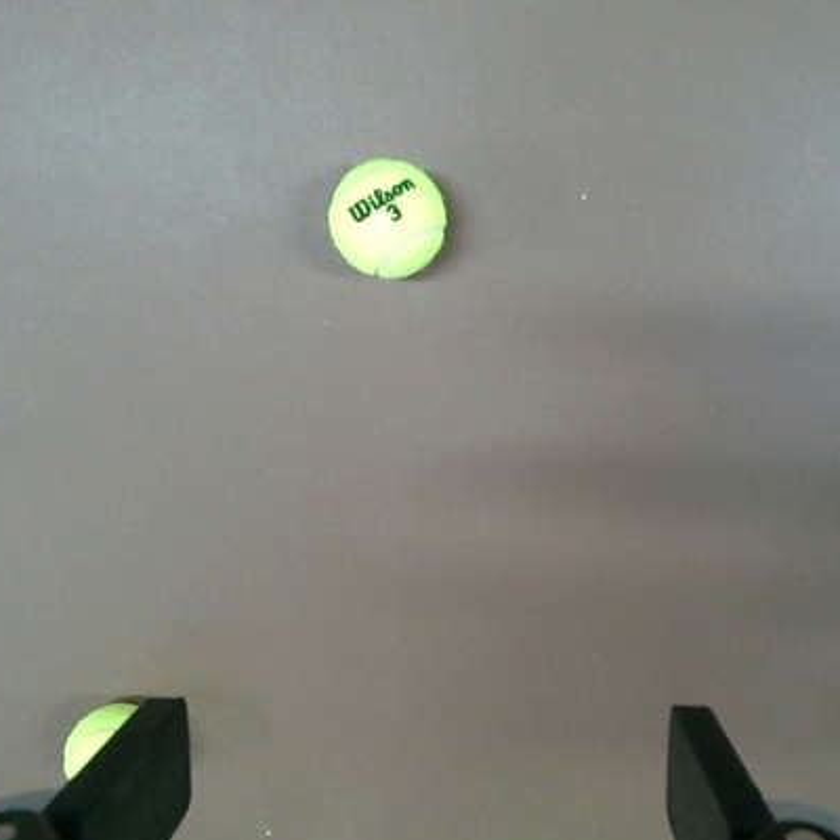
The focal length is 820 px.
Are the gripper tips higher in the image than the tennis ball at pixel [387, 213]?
no

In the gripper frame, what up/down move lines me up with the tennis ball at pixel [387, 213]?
165 mm up

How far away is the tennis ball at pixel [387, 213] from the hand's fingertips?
352 mm

